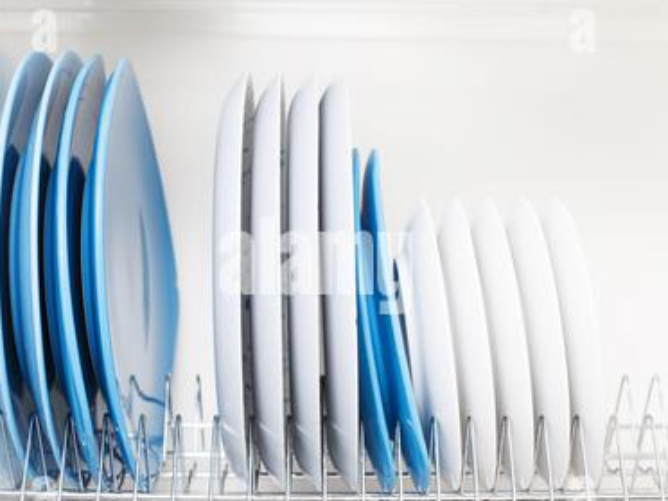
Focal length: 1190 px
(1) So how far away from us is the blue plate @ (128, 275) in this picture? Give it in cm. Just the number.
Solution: 74.5
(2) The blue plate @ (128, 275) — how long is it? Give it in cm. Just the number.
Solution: 26.5
